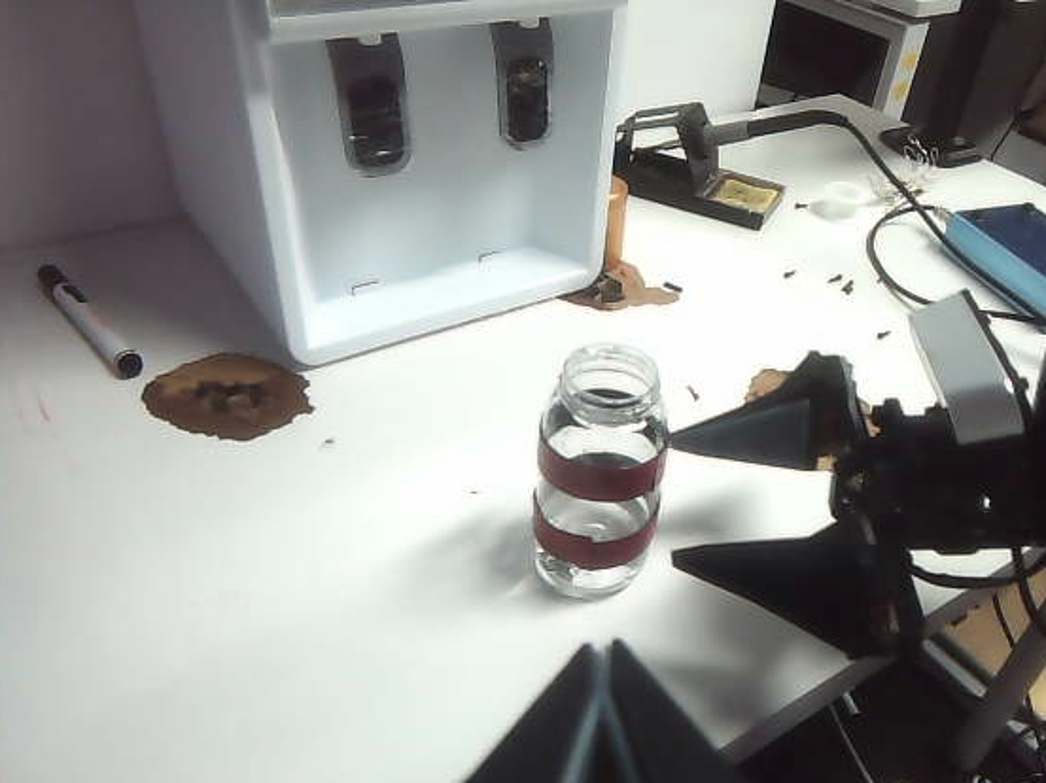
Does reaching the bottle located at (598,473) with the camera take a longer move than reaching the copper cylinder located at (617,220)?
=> no
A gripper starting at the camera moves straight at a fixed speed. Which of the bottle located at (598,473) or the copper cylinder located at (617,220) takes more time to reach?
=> the copper cylinder
